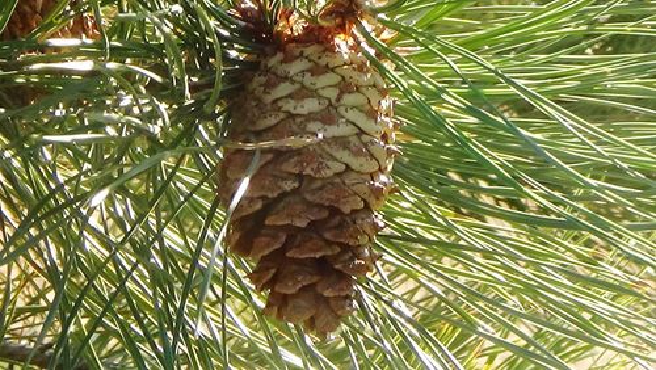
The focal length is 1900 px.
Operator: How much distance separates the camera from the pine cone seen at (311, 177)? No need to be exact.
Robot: The estimated depth of the pine cone seen at (311, 177) from the camera is 799 millimeters.
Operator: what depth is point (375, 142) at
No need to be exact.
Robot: Point (375, 142) is at a depth of 810 millimeters.
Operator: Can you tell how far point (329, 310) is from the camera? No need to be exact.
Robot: From the viewpoint of this photo, point (329, 310) is 811 millimeters away.
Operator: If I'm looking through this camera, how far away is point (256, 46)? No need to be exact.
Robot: From the viewpoint of this photo, point (256, 46) is 836 millimeters away.
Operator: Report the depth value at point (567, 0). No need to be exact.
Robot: The z-distance from the camera to point (567, 0) is 815 millimeters.
